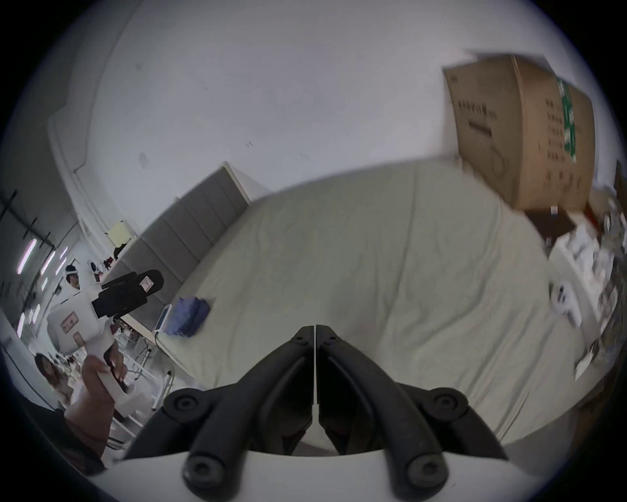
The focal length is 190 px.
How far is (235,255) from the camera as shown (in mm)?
836

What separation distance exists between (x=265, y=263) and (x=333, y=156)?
2.536 feet

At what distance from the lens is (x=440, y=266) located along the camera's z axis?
0.393 metres

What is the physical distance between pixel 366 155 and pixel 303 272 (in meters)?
0.819

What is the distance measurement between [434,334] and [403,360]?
8.2cm

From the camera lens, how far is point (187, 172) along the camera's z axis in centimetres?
134.0

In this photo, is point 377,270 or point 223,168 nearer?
point 377,270

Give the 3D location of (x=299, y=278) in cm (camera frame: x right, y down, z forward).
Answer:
(-4.1, 8.2, 55.7)

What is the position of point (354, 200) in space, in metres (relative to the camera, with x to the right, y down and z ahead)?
(0.175, -0.217, 0.767)

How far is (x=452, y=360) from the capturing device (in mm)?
241

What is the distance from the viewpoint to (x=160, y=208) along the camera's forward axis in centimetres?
181.6

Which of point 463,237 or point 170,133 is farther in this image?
point 170,133

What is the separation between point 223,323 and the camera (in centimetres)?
53.8

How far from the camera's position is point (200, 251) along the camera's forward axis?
0.969 m

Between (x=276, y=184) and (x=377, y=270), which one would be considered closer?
(x=377, y=270)

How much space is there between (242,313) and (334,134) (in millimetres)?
1015

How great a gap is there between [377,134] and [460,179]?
51.7cm

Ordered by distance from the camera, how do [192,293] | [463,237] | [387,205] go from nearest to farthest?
[463,237], [387,205], [192,293]

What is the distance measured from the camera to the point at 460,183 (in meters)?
0.573

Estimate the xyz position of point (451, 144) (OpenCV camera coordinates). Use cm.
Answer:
(78.9, -61.1, 74.7)

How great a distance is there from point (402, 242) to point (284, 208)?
27.49 inches

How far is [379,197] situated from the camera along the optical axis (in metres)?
0.712

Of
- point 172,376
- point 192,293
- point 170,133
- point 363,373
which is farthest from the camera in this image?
point 170,133
